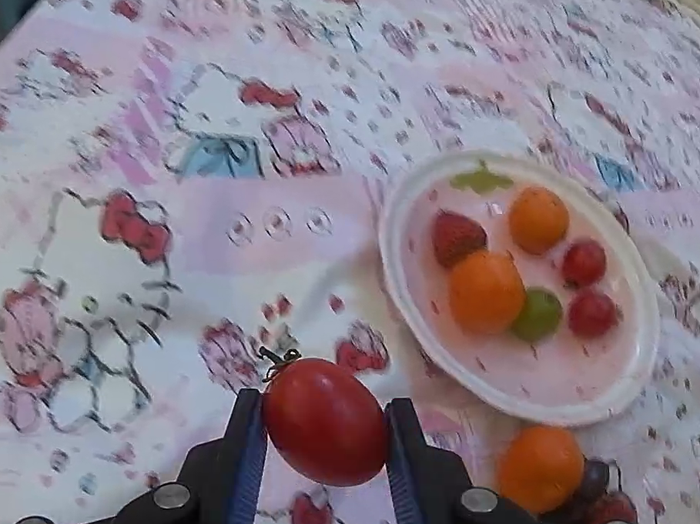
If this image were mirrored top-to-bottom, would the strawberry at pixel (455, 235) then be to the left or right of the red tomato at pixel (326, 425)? right
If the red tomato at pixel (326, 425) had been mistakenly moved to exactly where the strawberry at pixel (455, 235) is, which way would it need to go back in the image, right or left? left
